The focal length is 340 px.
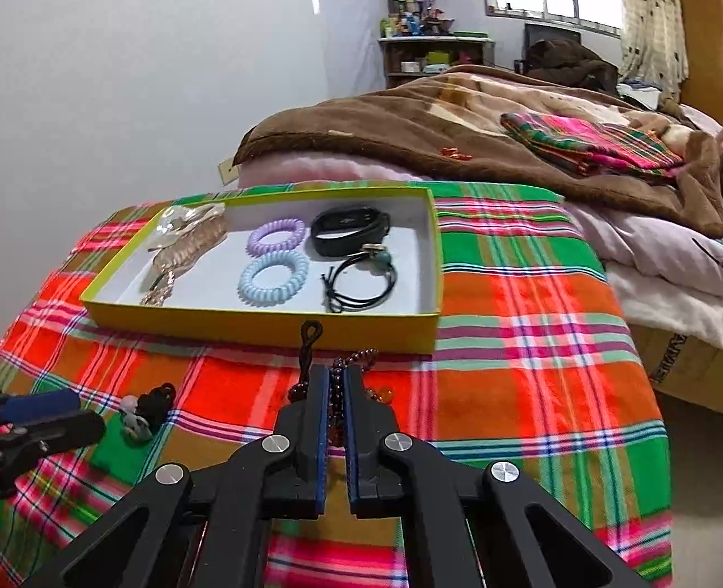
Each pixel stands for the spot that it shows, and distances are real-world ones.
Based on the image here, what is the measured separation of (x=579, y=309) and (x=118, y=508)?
0.834ft

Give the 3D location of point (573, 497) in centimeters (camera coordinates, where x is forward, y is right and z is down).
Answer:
(11.6, 10.2, 9.4)

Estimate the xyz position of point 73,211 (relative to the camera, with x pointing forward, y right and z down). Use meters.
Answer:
(0.697, -0.817, -0.237)

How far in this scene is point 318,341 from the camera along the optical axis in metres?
0.194

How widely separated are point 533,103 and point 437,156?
2.079 ft

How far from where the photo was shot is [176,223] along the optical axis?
286mm

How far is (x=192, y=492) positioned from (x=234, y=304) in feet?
0.621

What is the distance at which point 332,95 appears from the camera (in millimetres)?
1609

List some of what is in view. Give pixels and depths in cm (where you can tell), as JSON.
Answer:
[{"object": "dark beaded bracelet", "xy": [341, 368]}, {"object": "floor", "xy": [712, 473]}, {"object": "yellow tray", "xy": [262, 325], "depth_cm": 19.1}, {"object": "brown blanket", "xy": [446, 139], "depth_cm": 54.7}]

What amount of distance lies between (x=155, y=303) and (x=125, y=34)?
1.029 meters

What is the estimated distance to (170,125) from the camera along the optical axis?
0.905 metres

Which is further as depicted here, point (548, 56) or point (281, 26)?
point (548, 56)

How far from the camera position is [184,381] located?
0.190 metres

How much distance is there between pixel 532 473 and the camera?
13.1 cm

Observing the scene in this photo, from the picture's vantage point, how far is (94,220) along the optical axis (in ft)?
2.534

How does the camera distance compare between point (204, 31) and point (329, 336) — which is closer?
point (329, 336)

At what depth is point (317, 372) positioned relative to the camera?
0.113 m

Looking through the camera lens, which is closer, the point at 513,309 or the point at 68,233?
the point at 513,309
